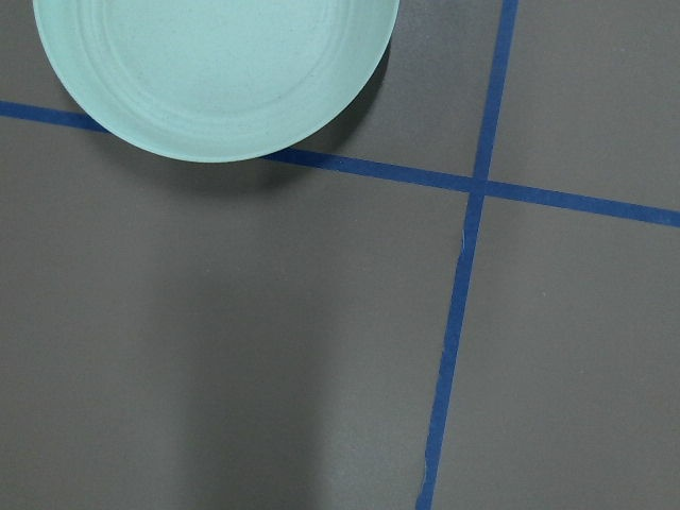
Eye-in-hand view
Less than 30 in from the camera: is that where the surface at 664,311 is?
yes
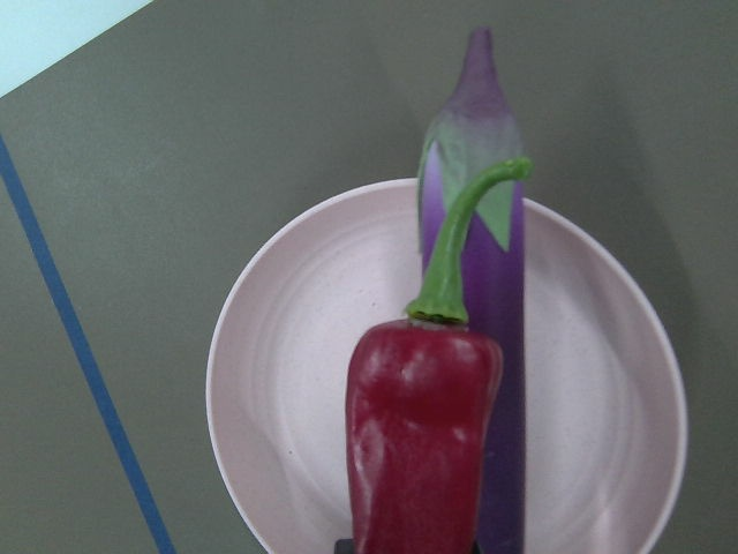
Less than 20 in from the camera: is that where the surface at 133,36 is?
yes
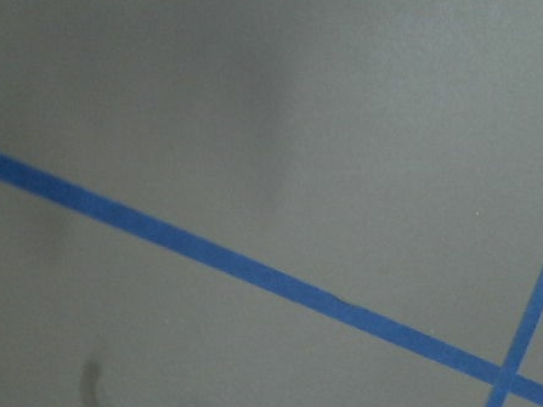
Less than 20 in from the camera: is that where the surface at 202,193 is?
yes
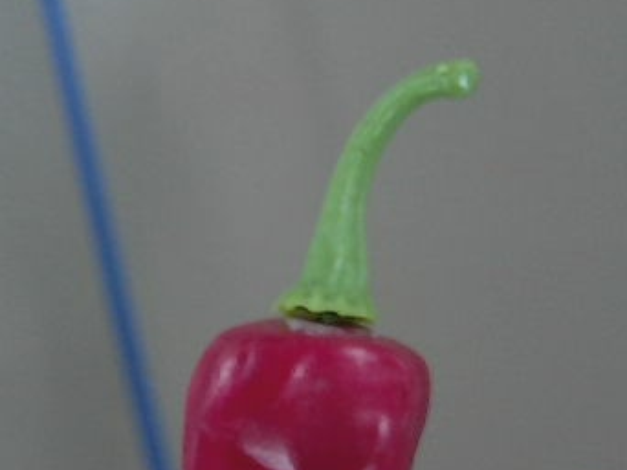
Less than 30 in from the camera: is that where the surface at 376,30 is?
yes
